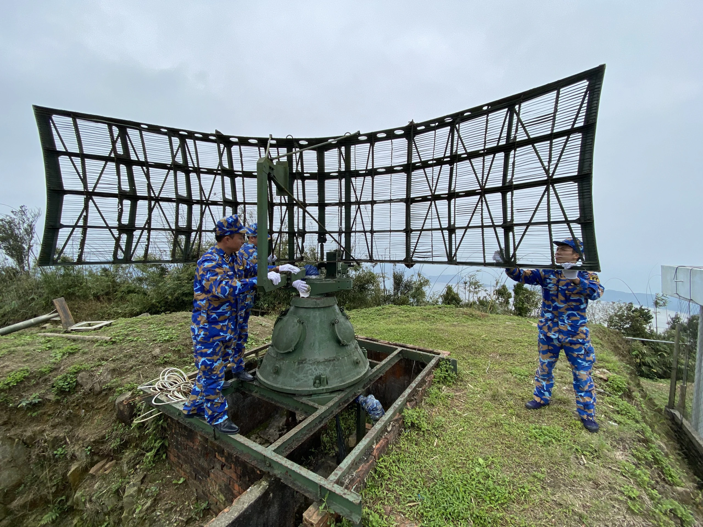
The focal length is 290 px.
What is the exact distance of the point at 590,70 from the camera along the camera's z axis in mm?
3461

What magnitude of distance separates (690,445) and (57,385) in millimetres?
9614

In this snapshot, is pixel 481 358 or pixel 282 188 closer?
pixel 282 188

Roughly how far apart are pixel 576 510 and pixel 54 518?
20.8ft

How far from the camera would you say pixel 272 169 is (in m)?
3.57

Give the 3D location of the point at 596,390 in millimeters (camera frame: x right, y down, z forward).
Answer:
(3649, 1895, 4352)

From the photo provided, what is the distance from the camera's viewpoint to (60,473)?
165 inches

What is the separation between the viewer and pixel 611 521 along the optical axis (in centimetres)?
224

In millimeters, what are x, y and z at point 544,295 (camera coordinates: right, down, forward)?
(2456, 410, 3711)

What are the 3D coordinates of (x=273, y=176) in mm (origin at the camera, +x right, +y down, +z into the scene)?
(-967, -1087, 3631)

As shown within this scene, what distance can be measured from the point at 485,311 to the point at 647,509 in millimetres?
9272

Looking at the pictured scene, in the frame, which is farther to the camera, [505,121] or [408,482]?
[505,121]

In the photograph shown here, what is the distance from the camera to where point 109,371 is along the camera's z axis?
489 centimetres

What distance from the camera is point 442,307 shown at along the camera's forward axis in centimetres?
1066

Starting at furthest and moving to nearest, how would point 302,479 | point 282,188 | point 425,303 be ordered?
point 425,303
point 282,188
point 302,479

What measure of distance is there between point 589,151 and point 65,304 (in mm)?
12070

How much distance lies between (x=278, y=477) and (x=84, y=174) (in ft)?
17.8

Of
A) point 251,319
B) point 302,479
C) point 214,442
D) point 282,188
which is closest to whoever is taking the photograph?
point 302,479

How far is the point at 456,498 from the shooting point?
7.95 feet

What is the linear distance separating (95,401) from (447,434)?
527cm

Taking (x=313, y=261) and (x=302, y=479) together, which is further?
(x=313, y=261)

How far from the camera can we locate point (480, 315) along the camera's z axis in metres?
9.45

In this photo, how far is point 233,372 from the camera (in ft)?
14.2
